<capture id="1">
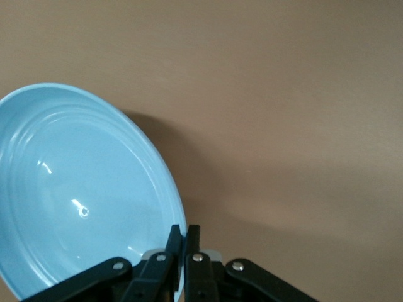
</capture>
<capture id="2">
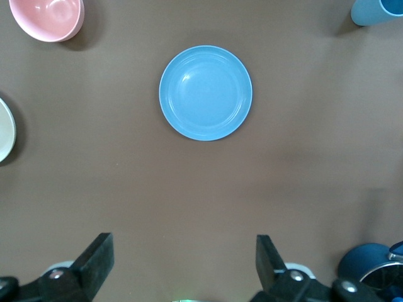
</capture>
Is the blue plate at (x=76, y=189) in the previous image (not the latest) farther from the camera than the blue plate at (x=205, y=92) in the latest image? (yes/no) No
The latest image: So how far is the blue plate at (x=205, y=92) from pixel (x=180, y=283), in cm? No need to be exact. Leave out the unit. 51
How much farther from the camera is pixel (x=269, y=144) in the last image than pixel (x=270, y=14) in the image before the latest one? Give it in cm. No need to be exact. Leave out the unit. 37
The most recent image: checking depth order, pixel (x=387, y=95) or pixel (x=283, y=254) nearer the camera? pixel (x=387, y=95)
